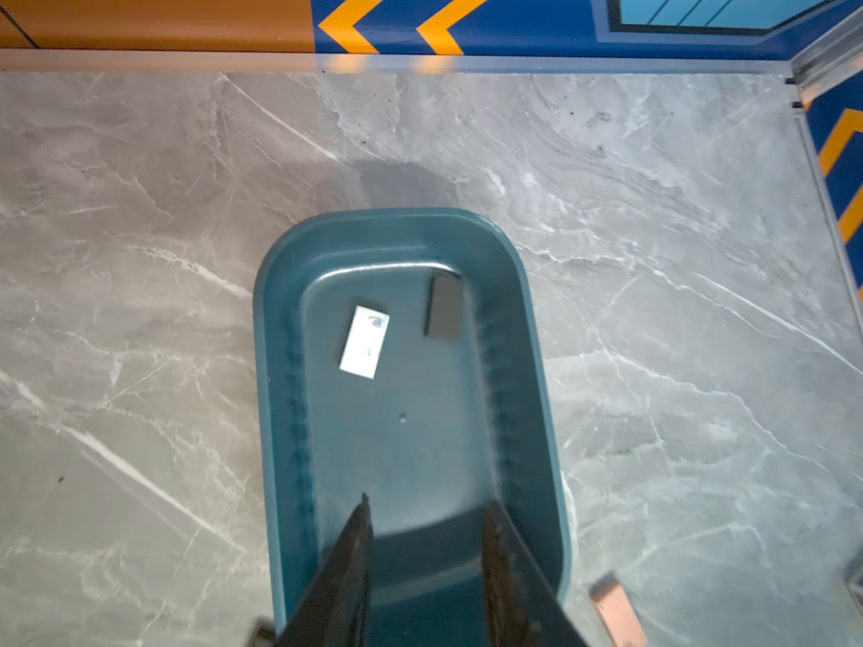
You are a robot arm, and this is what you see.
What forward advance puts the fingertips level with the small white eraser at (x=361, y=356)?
around 153 millimeters

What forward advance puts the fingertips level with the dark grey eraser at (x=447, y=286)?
around 194 millimeters

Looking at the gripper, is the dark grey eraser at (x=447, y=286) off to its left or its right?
right

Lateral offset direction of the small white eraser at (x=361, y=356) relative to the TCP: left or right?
left

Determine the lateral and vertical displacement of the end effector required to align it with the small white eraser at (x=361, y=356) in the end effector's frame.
left: 48 millimeters and down: 49 millimeters

